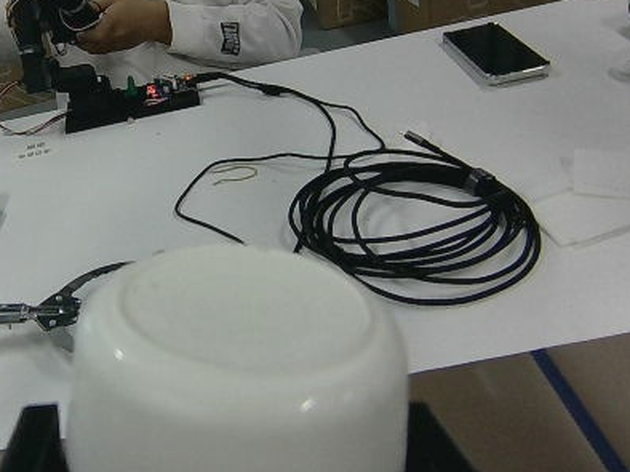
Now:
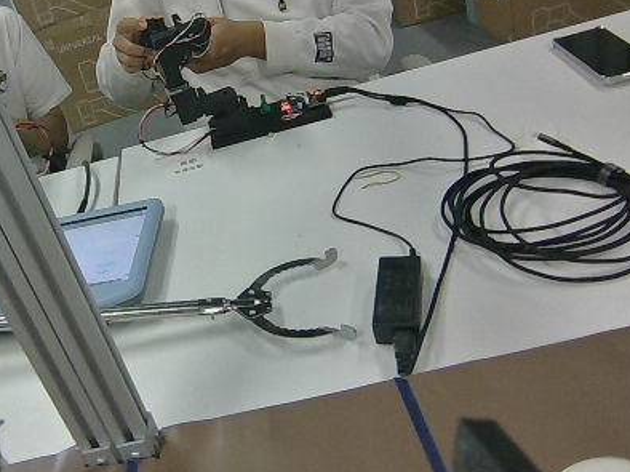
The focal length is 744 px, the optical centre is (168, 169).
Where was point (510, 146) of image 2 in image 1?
[380, 144]
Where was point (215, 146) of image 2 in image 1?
[69, 129]
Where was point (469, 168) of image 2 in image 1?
[330, 167]
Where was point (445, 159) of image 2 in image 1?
[308, 156]
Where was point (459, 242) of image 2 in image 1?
[304, 251]
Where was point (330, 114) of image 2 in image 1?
[198, 101]
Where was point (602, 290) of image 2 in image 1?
[450, 315]
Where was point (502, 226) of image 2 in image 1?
[351, 234]
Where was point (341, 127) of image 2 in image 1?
[207, 115]
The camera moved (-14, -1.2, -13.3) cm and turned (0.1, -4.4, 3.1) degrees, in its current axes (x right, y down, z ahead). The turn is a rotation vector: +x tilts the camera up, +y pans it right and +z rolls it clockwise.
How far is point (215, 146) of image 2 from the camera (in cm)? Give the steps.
Match in image 1: (69, 129)
Lens distortion: small
Without the rotation = (69, 129) rotated by (-0.1, 4.4, -3.1) degrees = (125, 134)
Parallax in x = 125 - 215 = -90 px
Pixels from centre = 125 - 168 = -43 px
Depth = (focal length · move right - pixels from centre · move ahead) / parallax = (744 · (-14) - (-43) · (-13.3)) / (-90) = (-10416 - 571.9) / (-90) = -10987.9 / (-90) = 122.1 cm
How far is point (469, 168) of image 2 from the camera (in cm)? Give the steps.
Match in image 1: (330, 167)
Lens distortion: small
Without the rotation = (330, 167) rotated by (-0.1, 4.4, -3.1) degrees = (391, 158)
Parallax in x = 391 - 469 = -78 px
Pixels from centre = 391 - 168 = 223 px
Depth = (focal length · move right - pixels from centre · move ahead) / parallax = (744 · (-14) - 223 · (-13.3)) / (-78) = (-10416 - (-2965.9)) / (-78) = -7450.1 / (-78) = 95.5 cm
